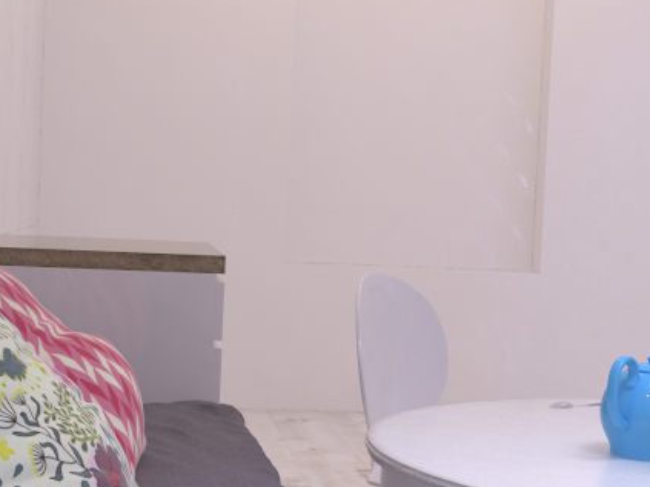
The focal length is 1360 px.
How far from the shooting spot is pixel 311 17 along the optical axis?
6.53 m

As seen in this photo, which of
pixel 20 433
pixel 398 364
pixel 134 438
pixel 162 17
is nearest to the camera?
pixel 20 433

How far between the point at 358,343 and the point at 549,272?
4050 mm

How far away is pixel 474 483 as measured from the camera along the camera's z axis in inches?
69.2

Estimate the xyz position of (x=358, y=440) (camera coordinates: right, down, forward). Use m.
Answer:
(0.14, 0.83, 5.70)

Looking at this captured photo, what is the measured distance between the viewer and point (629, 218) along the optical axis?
662 centimetres

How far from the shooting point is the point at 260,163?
638cm

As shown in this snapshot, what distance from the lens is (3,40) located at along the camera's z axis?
4571 mm

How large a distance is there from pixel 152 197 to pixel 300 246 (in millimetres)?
757

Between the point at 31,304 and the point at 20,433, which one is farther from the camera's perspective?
the point at 31,304

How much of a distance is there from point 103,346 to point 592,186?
467cm

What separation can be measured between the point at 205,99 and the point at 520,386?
2.04 m

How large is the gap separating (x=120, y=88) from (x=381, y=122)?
4.14 ft

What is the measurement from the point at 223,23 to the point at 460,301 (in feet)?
5.65

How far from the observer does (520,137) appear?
6.68m

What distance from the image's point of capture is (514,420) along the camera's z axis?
2.31m

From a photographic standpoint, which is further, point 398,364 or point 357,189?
point 357,189

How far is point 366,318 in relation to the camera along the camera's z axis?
2.81 meters

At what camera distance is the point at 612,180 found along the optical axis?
6608mm

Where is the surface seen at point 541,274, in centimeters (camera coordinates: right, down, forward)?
(104, 15, 658)

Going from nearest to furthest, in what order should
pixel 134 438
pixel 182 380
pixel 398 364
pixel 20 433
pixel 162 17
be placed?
pixel 20 433 → pixel 134 438 → pixel 398 364 → pixel 182 380 → pixel 162 17

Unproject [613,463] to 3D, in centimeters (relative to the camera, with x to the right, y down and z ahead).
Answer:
(41, 31, 195)

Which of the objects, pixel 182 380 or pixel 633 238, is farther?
pixel 633 238
